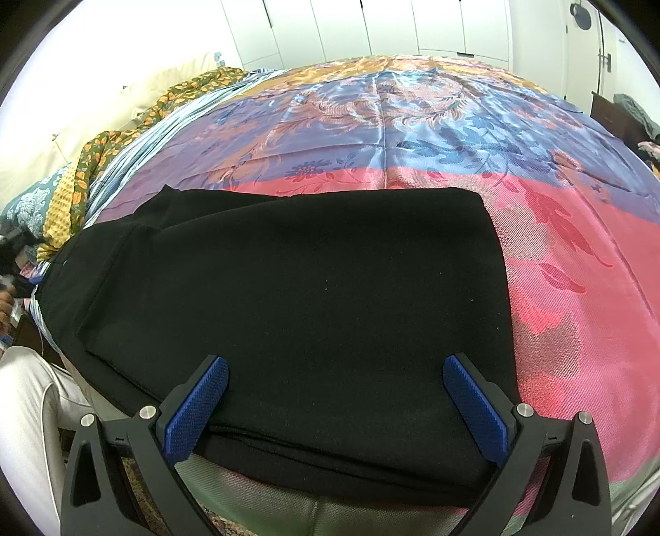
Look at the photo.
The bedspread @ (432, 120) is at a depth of 27.4 centimeters.
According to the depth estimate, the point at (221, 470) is 8.6 centimeters from the camera.
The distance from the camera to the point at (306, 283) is 13.5 centimeters.
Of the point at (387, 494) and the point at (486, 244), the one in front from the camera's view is the point at (387, 494).
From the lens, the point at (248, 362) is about 11.7 centimeters away.
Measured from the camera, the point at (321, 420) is 9.2 centimeters away.
